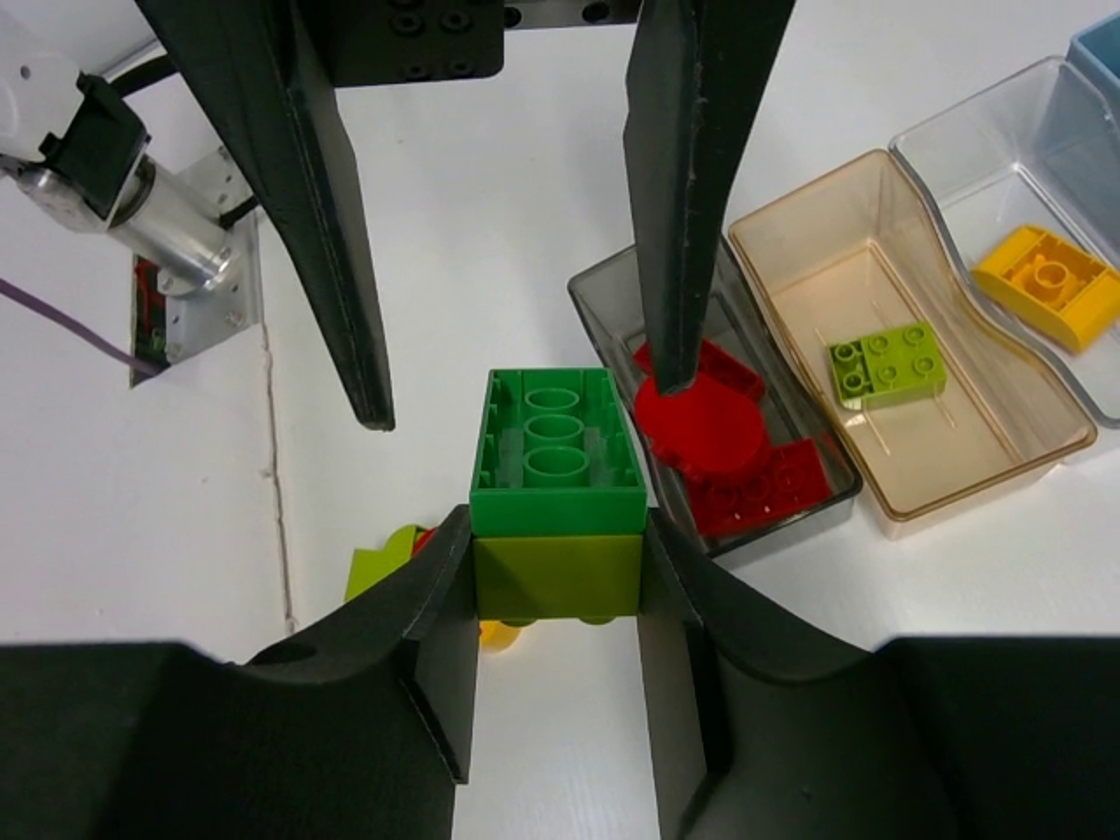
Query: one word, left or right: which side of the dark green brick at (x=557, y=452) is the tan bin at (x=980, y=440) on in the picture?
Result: Right
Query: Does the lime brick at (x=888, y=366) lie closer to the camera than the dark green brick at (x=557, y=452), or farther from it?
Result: Farther
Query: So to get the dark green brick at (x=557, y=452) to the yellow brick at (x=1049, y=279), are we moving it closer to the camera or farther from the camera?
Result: Farther
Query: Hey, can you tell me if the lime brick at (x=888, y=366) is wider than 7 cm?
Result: No
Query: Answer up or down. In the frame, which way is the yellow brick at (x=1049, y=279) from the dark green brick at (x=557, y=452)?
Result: Up
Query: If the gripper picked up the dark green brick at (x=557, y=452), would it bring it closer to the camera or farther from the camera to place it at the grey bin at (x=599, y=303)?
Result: Farther
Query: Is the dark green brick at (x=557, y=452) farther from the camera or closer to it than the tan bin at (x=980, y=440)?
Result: Closer
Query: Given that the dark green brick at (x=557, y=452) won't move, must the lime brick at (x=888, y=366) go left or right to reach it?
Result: Left
